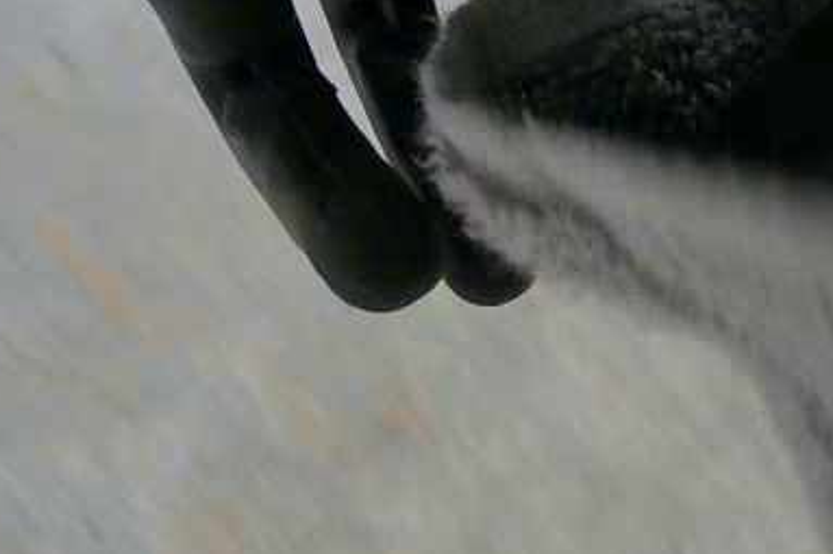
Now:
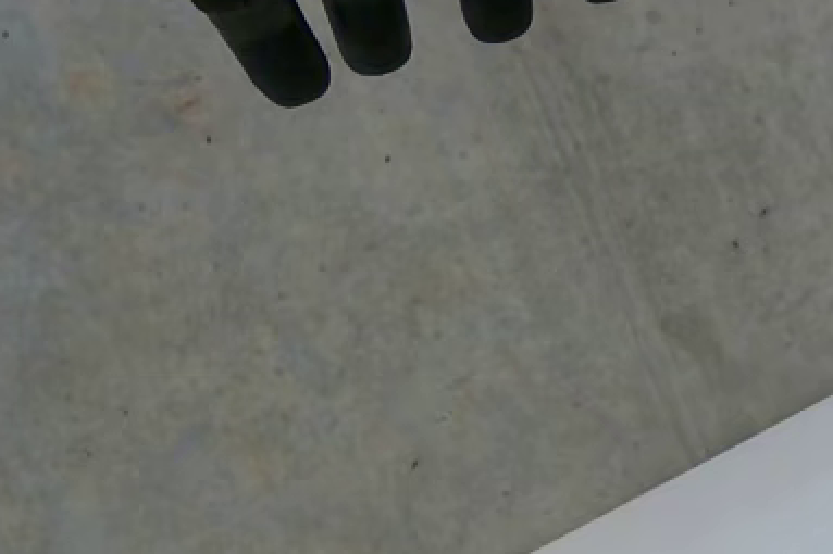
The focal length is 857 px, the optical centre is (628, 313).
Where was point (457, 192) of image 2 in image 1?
[679, 407]
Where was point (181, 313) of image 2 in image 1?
out of view
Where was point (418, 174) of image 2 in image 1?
[636, 403]
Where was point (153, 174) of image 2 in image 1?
[389, 491]
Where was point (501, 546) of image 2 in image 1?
out of view
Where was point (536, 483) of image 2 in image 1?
out of view
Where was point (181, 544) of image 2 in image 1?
out of view
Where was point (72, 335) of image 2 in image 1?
out of view
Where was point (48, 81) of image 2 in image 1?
[269, 432]
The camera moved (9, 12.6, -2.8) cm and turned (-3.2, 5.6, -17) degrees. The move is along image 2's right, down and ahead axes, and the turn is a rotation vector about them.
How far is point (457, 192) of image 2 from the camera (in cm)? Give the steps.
Match in image 1: (679, 407)
Lens distortion: small
With the camera's turn undone = (679, 407) rotated by (3.2, -5.6, 17) degrees = (574, 358)
Shift in y = 358 − 192 = 166 px
Pixels from centre = 358 − 313 = 45 px
Depth = (focal length × move down − pixels from centre × move ahead) ÷ shift = (857 × 12.6 − 45 × (-2.8)) ÷ 166 = (10798.2 − (-126)) ÷ 166 = 10924.2 ÷ 166 = 65.8 cm
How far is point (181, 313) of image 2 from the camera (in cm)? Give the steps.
Match in image 1: out of view, so can't triangulate
Depth by eye ≈ 59.2 cm
